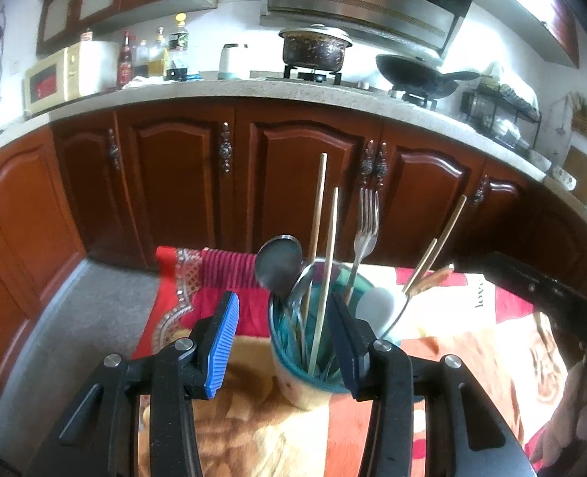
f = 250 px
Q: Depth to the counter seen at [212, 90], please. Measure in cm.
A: That's 52.9 centimeters.
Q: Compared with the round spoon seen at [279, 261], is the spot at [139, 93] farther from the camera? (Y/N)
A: Y
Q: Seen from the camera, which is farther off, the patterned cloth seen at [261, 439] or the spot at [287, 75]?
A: Probably the spot at [287, 75].
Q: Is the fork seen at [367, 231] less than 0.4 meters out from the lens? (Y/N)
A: Y
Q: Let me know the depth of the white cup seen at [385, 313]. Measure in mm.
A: Looks like 202 millimeters.
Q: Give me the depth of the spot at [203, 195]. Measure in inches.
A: 28.8 inches from the camera.
